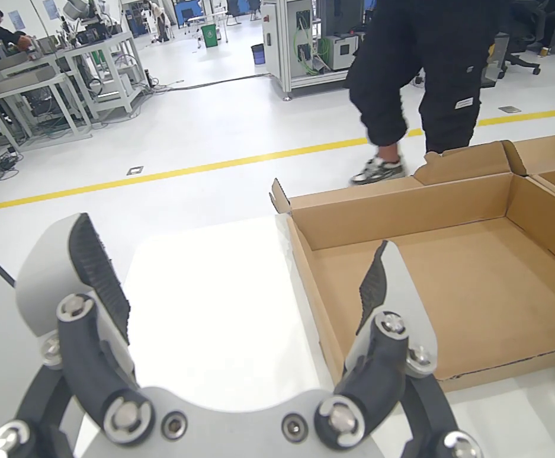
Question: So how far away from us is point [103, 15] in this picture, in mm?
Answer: 3003 mm.

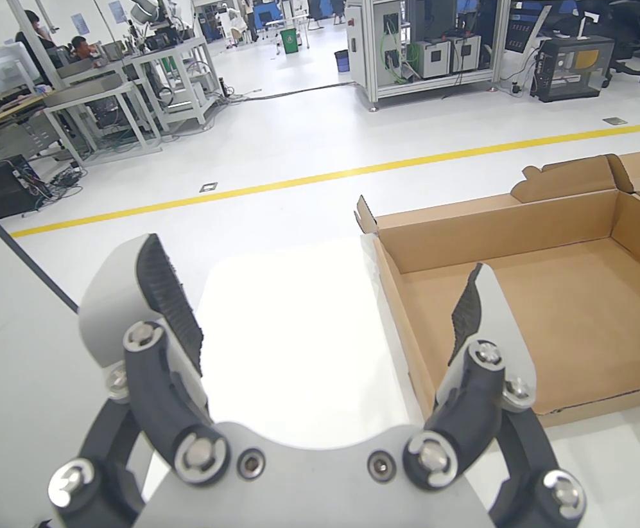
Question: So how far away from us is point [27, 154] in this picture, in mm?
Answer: 2934 mm.

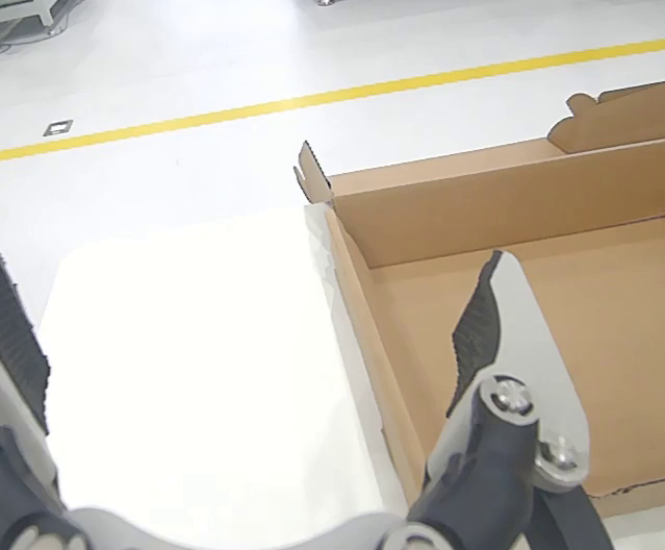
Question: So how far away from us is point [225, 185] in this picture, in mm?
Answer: 1687 mm.

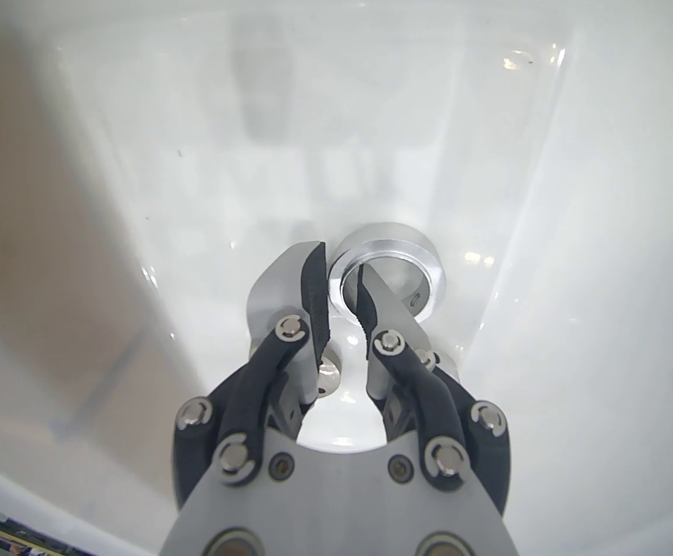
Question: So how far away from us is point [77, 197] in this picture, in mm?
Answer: 107 mm.

